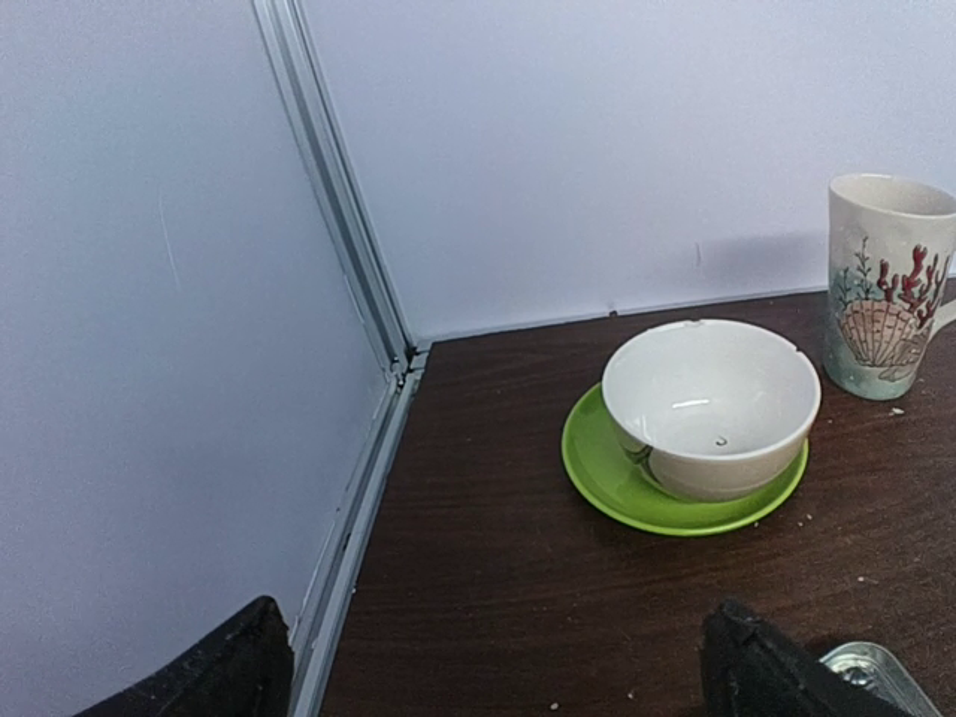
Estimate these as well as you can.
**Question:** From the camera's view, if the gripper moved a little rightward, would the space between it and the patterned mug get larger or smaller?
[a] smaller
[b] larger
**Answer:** a

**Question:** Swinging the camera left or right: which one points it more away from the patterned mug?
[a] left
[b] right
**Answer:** a

